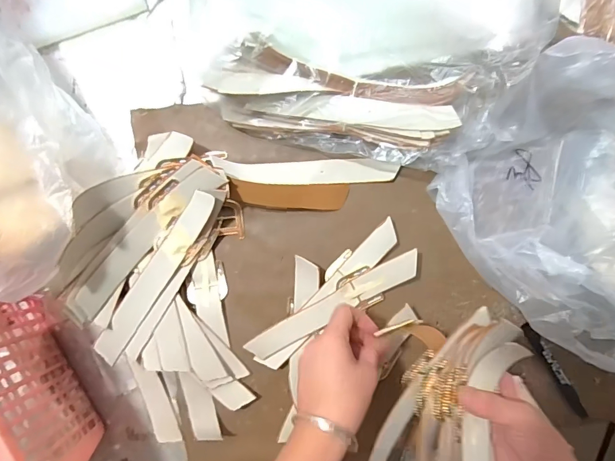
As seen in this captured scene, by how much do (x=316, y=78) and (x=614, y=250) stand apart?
374 millimetres

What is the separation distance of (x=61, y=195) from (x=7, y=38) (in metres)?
0.178

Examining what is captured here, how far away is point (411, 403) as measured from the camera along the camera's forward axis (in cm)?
36.2

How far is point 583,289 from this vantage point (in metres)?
0.408

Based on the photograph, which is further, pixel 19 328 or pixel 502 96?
pixel 19 328

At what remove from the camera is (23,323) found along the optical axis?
478mm

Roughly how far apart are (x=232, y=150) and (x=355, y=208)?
169 millimetres

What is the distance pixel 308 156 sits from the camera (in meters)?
0.491

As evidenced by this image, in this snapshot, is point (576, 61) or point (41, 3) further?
point (41, 3)

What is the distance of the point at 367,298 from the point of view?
47.7cm

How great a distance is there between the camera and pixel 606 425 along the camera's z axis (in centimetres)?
108.7

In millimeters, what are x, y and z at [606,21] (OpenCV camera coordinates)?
(334, -234, 414)

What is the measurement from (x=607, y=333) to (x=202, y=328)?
455 mm

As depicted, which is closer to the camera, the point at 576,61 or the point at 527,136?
the point at 576,61

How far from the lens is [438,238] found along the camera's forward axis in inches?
18.84

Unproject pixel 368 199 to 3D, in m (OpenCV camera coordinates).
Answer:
(0.076, -0.038, 0.485)

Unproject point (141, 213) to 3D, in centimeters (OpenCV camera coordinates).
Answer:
(-18.9, -2.0, 47.2)

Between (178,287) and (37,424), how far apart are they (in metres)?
0.183

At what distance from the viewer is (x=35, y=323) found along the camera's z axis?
498mm

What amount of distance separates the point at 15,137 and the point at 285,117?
270 mm

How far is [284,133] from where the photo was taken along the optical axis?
0.472 metres
